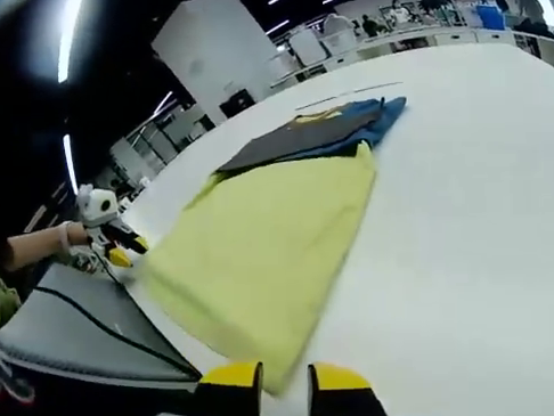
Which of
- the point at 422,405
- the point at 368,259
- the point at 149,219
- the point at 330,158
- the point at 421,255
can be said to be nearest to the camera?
the point at 422,405

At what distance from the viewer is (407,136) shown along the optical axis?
23.0 cm

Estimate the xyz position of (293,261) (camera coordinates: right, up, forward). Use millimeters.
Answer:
(12, -40, 176)

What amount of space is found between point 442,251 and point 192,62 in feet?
11.531

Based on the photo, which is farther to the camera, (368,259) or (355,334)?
(368,259)

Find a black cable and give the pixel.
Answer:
(103, 321)

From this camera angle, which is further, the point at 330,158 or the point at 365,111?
the point at 365,111

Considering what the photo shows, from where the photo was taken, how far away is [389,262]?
13.1 centimetres

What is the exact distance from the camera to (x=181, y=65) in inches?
109.41

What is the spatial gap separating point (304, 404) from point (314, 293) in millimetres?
69

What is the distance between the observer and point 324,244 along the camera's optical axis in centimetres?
17.2

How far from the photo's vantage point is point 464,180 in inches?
5.58

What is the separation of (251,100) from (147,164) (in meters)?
3.926

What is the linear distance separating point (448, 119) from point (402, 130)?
6.2cm

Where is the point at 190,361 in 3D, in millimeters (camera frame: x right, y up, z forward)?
(-69, -117, 150)

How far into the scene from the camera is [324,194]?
0.223 metres

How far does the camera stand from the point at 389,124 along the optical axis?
268 mm

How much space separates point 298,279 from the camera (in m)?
0.160
